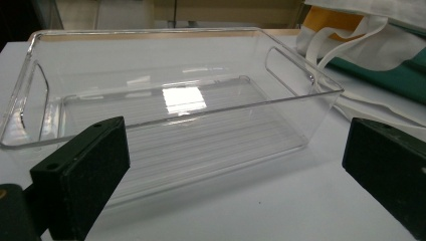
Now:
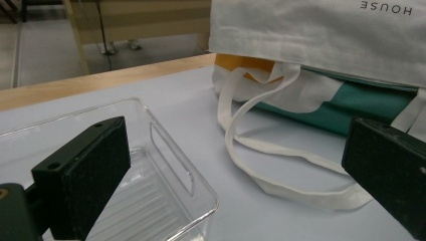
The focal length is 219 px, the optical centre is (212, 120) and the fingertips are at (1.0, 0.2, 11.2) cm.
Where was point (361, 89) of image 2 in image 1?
out of view
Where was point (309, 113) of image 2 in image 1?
[387, 72]
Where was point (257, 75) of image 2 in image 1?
[341, 34]
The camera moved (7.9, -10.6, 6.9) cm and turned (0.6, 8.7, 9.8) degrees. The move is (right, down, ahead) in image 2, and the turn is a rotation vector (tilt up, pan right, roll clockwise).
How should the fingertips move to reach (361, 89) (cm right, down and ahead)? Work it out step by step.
In image 1: out of view, so can't triangulate
Depth ≈ 28.0 cm
Right of the camera ≈ 19.2 cm
Down from the camera ≈ -4.0 cm
Offset = (right, down, depth) - fingertips = (19.2, -4.0, 28.0) - (1.0, 0.2, 11.2) = (18.2, -4.2, 16.8) cm
Would the fingertips close on that exact spot? no
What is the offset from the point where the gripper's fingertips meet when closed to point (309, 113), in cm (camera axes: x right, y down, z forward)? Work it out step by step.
In image 1: (387, 72)
Lens distortion: small
Corrected for the turn = (387, 72) rotated by (-0.6, -8.7, -9.8) degrees = (329, 55)
Disparity in y = 55 - 113 = -58 px
Pixels from centre = 55 - 120 = -65 px
Depth = (focal length · move down - pixels from centre · move ahead) / disparity = (219 · (-10.6) - (-65) · 6.9) / (-58) = (-2321.4 - (-448.5)) / (-58) = -1872.9 / (-58) = 32.3 cm
Right of the camera = (x - centre x) · depth / focal length = (309 - 212) · 32.3 / 219 = 14.3 cm
Down from the camera = (y - centre y) · depth / focal length = (113 - 120) · 32.3 / 219 = -1.0 cm
Offset = (right, down, depth) - fingertips = (14.3, -1.0, 32.3) - (1.0, 0.2, 11.2) = (13.3, -1.2, 21.1) cm
Would the fingertips close on that exact spot? no
